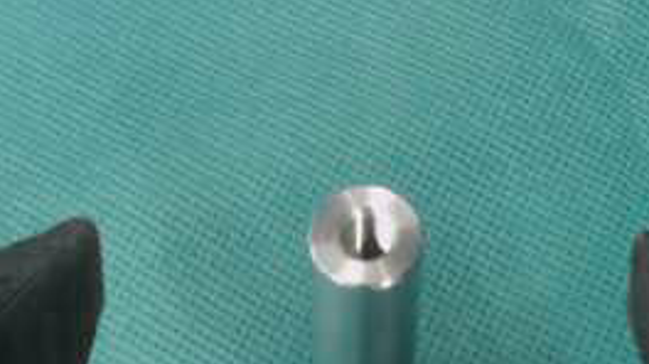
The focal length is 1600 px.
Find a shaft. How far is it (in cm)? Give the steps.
Position in the image: (362, 325)
Opposite edges: (313, 327), (414, 327)
Span in pixels = 414 - 313 = 101 px
True span: about 1.1 cm
Depth = focal length * true span / span in pixels = 1600 * 1.1 / 101 = 17.4 cm
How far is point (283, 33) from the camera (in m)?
0.23
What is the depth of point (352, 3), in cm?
23.3
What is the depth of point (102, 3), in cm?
23.3
